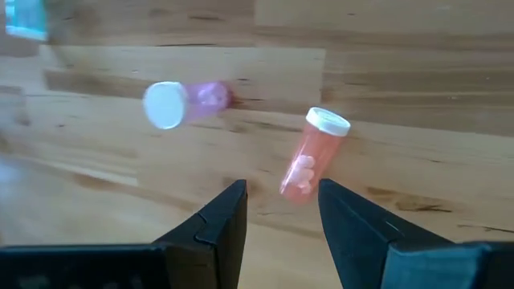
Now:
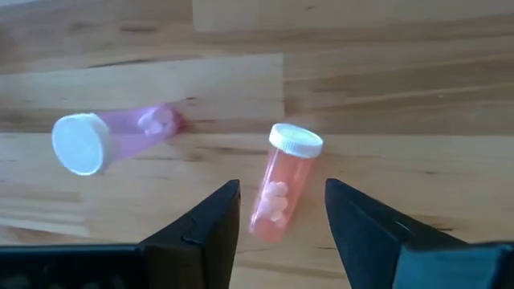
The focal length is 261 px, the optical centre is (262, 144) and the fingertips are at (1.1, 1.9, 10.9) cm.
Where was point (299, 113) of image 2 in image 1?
[332, 101]
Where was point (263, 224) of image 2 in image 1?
[291, 189]
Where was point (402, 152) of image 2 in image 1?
[415, 142]
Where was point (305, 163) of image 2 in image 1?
[333, 143]
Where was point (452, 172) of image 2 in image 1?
[456, 162]
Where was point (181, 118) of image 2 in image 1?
[232, 95]
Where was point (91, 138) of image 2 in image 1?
[175, 101]
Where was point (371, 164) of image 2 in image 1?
[388, 149]
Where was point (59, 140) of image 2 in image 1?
[150, 101]
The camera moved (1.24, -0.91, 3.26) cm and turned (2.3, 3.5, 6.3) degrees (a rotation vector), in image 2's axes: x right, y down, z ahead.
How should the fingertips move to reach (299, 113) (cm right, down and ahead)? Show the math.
Same point in image 1: (332, 101)
Lens distortion: small, but the parallax is too slight for a reliable depth
Depth by eye ≈ 14.0 cm
Right of the camera = (x − centre x) × depth ÷ focal length = (299 − 262) × 14.0 ÷ 261 = 2.0 cm
Down from the camera = (y − centre y) × depth ÷ focal length = (113 − 144) × 14.0 ÷ 261 = -1.7 cm
From the fingertips = (right, down, depth) − fingertips = (2.0, -1.7, 14.0) − (1.1, 1.9, 10.9) = (0.9, -3.6, 3.1) cm
Would the fingertips close on that exact spot? no
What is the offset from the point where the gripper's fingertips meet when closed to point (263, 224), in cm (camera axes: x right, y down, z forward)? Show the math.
Same point in image 1: (291, 189)
Lens distortion: small
Corrected for the turn = (291, 189) rotated by (-2.3, -3.5, -6.3) degrees = (280, 197)
Parallax in y = 197 − 224 = -27 px
Pixels from centre = 197 − 144 = 53 px
Depth = (focal length × move down − pixels from centre × move ahead) ÷ parallax = (261 × (-0.91) − 53 × 3.26) ÷ (-27) = (-237.51 − 172.78) ÷ (-27) = -410.29 ÷ (-27) = 15.2 cm
Right of the camera = (x − centre x) × depth ÷ focal length = (263 − 262) × 15.2 ÷ 261 = 0.1 cm
Down from the camera = (y − centre y) × depth ÷ focal length = (224 − 144) × 15.2 ÷ 261 = 4.7 cm
From the fingertips = (right, down, depth) − fingertips = (0.1, 4.7, 15.2) − (1.1, 1.9, 10.9) = (-1.0, 2.8, 4.3) cm
Would the fingertips close on that exact spot? no
